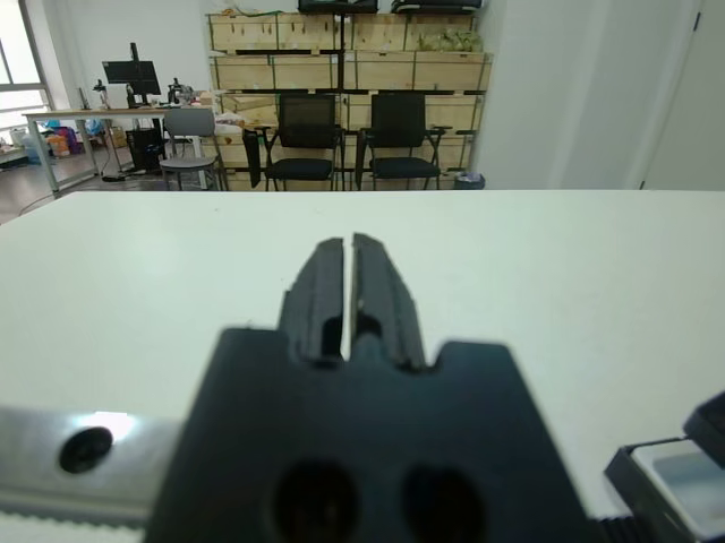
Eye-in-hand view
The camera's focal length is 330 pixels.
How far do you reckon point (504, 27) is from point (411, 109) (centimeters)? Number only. 77
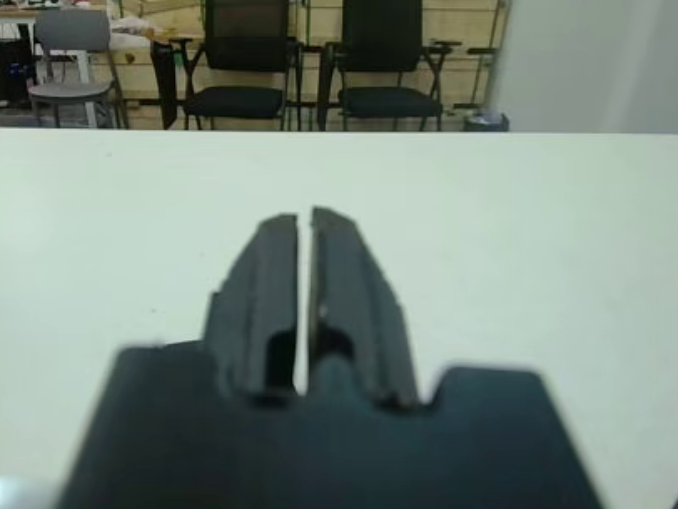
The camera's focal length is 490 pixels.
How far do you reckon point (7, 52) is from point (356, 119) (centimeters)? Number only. 225
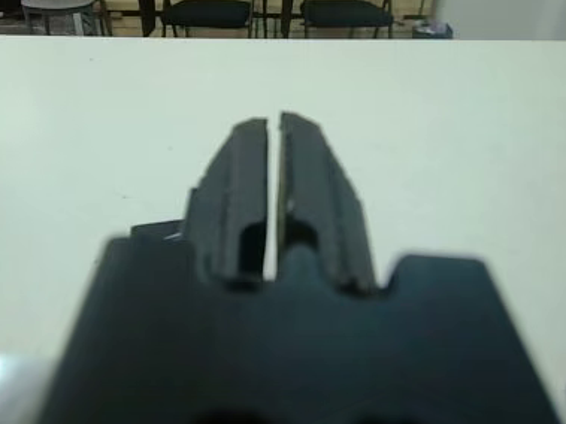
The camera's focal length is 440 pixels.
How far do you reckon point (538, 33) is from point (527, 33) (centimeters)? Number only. 5
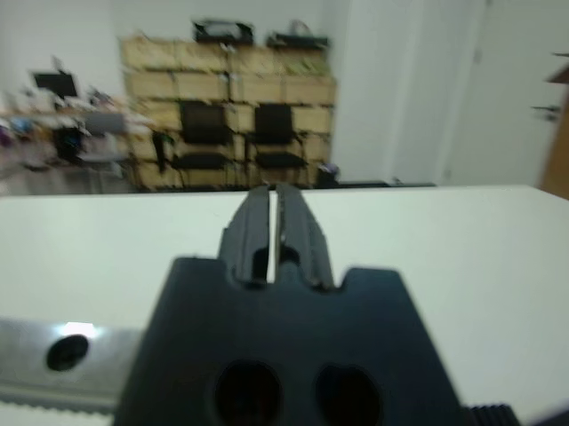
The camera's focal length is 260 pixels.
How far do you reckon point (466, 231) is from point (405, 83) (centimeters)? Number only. 249
